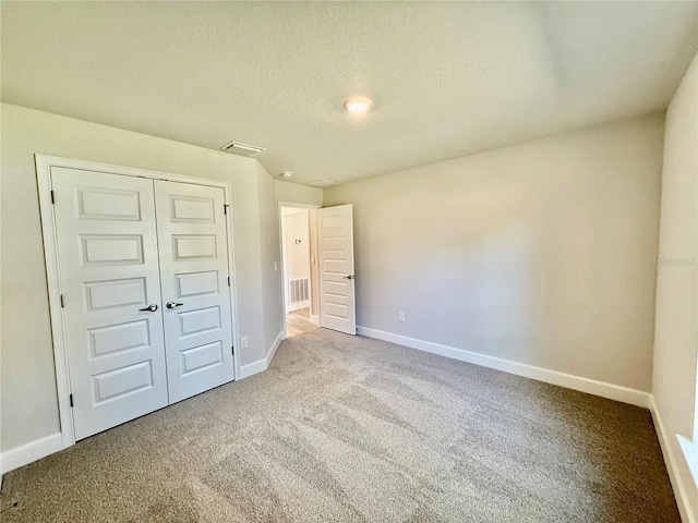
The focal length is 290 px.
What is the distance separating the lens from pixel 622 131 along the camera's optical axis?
95.0 inches

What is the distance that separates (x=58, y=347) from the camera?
208 cm

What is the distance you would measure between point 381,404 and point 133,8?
9.70 feet

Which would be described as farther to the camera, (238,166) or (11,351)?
(238,166)

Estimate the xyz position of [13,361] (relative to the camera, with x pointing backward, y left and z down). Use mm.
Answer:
(-1914, 2236, 665)

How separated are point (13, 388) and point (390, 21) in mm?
3155

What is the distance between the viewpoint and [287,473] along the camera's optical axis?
5.99ft

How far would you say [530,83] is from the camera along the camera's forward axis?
1808 millimetres

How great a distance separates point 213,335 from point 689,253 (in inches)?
142

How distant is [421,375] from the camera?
3145 millimetres

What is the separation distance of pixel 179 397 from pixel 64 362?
942 mm

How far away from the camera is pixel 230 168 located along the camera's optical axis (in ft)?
9.93

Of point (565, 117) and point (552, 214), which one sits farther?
point (552, 214)

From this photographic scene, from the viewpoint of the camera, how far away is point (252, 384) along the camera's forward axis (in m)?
3.03

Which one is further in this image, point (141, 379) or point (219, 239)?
point (219, 239)

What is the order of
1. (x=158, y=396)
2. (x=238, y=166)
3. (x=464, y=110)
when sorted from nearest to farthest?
(x=464, y=110) → (x=158, y=396) → (x=238, y=166)

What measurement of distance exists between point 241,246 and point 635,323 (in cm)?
376

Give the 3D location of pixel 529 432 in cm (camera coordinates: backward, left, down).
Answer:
(-217, -137, 129)

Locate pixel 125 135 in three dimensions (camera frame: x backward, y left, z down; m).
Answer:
(-2.35, 1.83, -1.03)

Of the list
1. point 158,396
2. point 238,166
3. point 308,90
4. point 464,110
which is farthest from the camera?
point 238,166

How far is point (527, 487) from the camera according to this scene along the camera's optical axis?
66.4 inches

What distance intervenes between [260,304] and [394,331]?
1.98m

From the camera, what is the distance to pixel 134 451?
2.05 m
